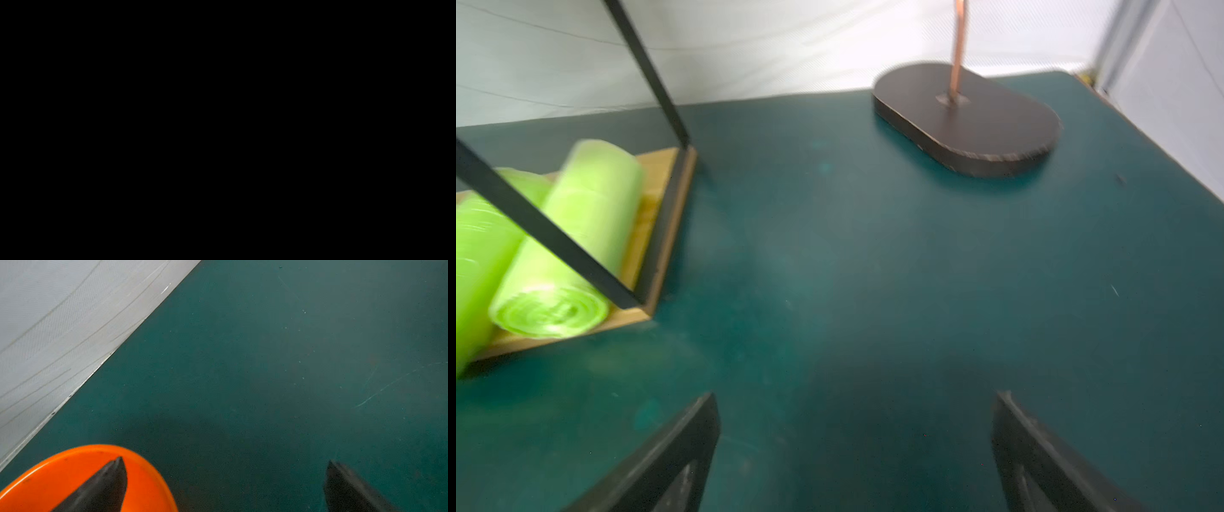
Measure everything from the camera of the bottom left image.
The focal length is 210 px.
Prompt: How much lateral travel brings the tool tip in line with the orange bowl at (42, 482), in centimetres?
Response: 10 centimetres left.

